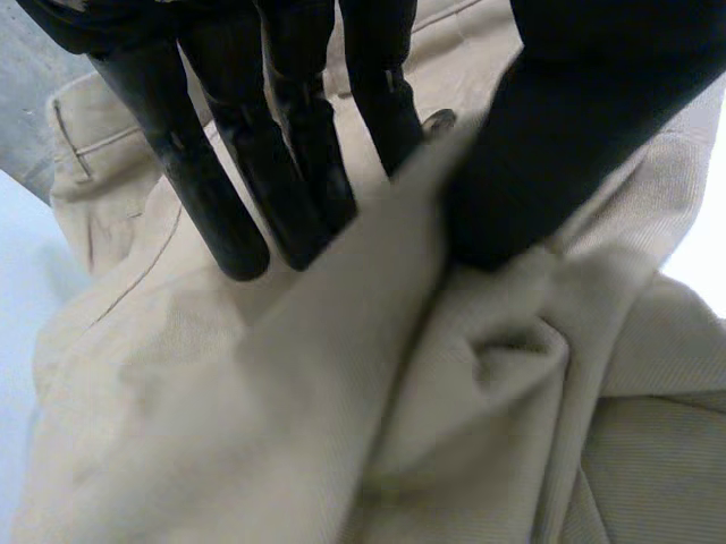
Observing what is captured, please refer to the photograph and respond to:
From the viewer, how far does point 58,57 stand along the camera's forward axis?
0.41 metres

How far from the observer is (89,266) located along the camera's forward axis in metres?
0.28

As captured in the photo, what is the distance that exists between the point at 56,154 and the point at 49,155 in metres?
0.18

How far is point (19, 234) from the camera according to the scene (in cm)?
37.8

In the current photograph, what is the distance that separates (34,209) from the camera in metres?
0.41

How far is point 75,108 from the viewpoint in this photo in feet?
0.91

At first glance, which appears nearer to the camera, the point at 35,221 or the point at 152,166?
the point at 152,166

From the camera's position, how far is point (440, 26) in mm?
217

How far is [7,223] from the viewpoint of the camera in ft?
1.24

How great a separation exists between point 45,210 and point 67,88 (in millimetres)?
199

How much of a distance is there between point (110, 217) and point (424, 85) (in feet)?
0.74

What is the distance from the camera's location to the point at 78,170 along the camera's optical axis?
0.966ft

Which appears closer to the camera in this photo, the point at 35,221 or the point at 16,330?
the point at 16,330

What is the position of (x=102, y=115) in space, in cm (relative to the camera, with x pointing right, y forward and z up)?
(-16.3, 27.4, 10.0)

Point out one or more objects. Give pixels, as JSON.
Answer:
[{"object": "button", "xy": [440, 119]}]

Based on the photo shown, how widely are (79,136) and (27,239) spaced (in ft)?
0.50

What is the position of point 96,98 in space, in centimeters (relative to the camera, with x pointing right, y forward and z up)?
(-16.3, 27.0, 10.9)
